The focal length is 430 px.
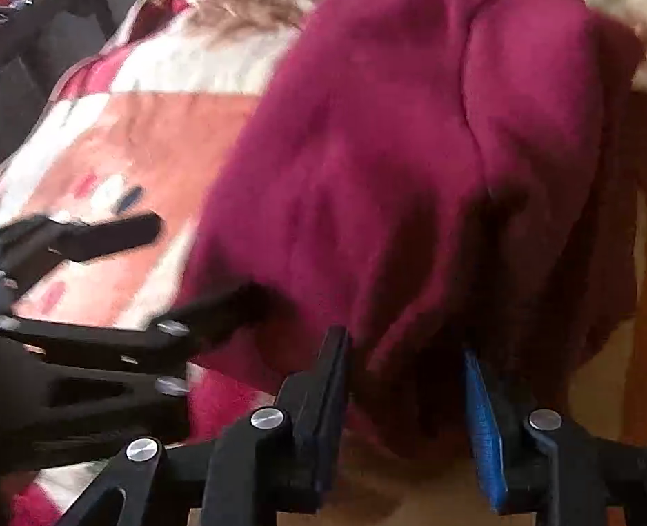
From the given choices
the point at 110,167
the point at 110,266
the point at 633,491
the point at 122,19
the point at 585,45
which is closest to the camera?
the point at 633,491

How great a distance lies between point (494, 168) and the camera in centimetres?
11.9

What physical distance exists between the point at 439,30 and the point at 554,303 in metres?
0.137

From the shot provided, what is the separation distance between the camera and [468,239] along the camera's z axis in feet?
0.393

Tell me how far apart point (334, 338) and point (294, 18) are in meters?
0.399

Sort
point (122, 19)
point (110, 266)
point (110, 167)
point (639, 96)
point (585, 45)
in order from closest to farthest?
point (585, 45)
point (639, 96)
point (110, 266)
point (110, 167)
point (122, 19)

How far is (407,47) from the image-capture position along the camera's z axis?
173 millimetres

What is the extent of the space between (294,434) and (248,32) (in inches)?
16.46

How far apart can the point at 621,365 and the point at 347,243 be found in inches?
4.75

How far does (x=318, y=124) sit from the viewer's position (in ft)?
0.558

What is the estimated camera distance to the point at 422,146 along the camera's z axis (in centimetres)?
14.0

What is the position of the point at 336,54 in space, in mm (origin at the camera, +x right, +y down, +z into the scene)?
(4, -97, 183)

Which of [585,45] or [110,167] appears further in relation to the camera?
[110,167]

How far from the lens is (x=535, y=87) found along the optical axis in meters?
0.129

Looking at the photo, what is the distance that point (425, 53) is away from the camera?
0.553 ft

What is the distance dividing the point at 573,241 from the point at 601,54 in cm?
8.1

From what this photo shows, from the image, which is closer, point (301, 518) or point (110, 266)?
point (301, 518)

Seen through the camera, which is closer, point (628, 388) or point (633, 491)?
point (633, 491)

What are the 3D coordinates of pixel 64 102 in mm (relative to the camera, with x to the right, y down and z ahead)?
(-413, -228, 531)

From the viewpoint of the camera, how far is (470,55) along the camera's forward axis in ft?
0.513

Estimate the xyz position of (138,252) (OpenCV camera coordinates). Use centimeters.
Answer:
(-12.9, -0.5, 27.3)

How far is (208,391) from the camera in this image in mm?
184

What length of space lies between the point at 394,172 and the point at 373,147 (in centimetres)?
1.6
